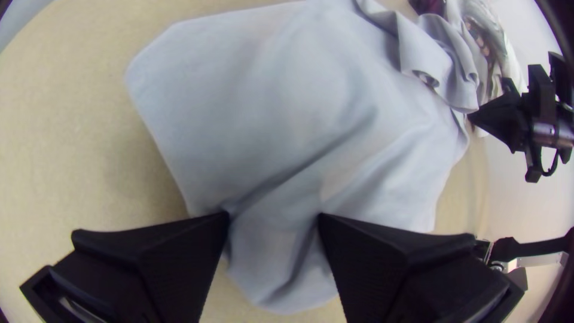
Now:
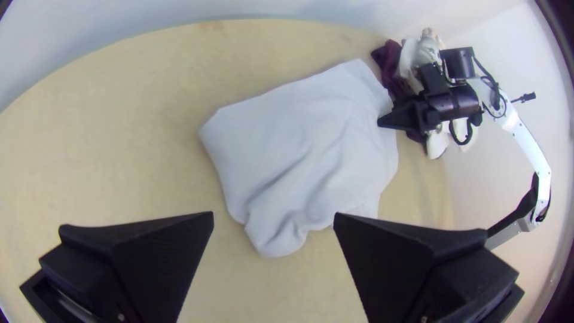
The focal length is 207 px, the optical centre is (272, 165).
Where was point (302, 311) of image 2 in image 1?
out of view
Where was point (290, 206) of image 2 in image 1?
hidden
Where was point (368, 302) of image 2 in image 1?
on the gripper
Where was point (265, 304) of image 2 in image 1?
out of view
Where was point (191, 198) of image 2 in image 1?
[118, 207]
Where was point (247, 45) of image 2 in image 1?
out of view
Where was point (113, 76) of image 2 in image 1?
[40, 19]
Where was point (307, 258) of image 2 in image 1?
hidden
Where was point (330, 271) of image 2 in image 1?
hidden
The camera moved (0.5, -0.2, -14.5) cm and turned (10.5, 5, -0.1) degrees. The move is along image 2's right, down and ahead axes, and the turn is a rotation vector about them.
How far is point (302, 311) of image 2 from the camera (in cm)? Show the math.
Same point in image 1: out of view, so can't triangulate
Depth by eye: about 24.1 cm
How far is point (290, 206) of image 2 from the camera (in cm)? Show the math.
Same point in image 1: hidden, so can't triangulate
Depth by eye: about 23.6 cm
